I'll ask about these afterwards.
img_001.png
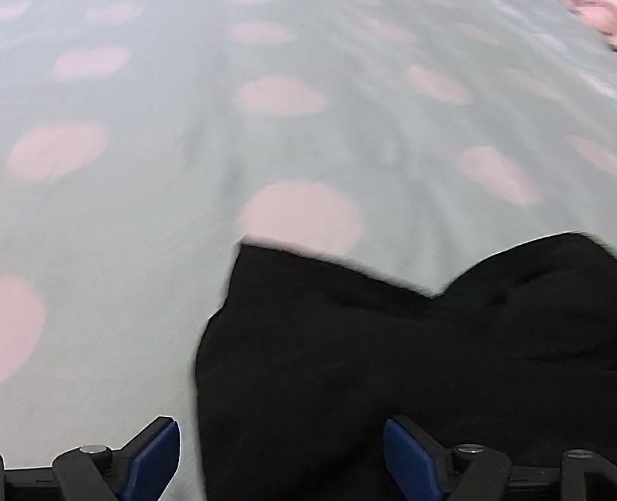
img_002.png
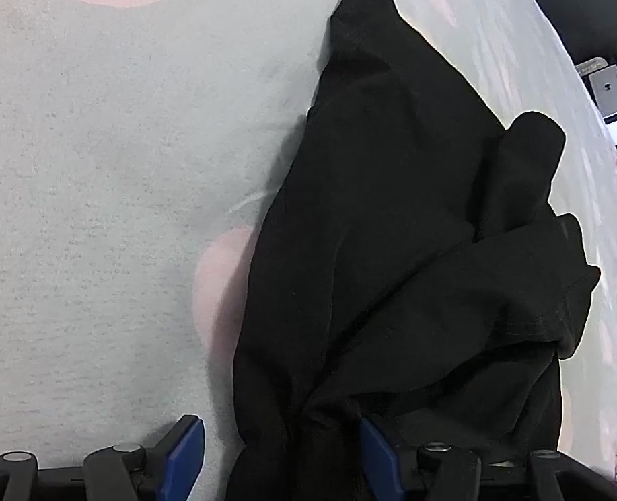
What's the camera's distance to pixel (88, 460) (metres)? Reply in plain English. In camera coordinates, pixel (88, 460) has a depth of 0.086 m.
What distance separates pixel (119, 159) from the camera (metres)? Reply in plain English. The z-distance from the camera to pixel (119, 159) is 0.141 m.
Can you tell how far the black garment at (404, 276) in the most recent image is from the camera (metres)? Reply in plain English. The camera sees the black garment at (404, 276) in the most recent image at a depth of 0.198 m.
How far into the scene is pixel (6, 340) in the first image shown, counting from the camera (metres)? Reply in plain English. Measured from the camera, pixel (6, 340) in the first image shown is 0.199 m away.
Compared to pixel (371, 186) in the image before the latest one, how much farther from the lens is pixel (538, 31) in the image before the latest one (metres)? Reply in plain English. Along the depth axis, pixel (538, 31) in the image before the latest one lies beyond pixel (371, 186) in the image before the latest one by 0.424 m.
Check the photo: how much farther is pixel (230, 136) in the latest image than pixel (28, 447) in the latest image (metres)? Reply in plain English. Depth-wise, pixel (230, 136) in the latest image exceeds pixel (28, 447) in the latest image by 0.076 m.
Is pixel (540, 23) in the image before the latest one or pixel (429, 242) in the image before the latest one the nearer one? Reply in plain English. From the camera's viewpoint, the closer of pixel (540, 23) in the image before the latest one and pixel (429, 242) in the image before the latest one is pixel (429, 242) in the image before the latest one.
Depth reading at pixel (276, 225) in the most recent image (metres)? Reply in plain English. Pixel (276, 225) in the most recent image sits 0.173 m from the camera.
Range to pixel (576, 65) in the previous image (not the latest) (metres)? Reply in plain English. Pixel (576, 65) in the previous image (not the latest) lies at roughly 0.656 m from the camera.
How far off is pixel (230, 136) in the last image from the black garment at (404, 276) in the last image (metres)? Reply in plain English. distance from the black garment at (404, 276) in the last image to pixel (230, 136) in the last image is roughly 0.087 m
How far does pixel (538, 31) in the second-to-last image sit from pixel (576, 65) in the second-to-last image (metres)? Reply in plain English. The vector from pixel (576, 65) in the second-to-last image to pixel (538, 31) in the second-to-last image has a length of 0.131 m.
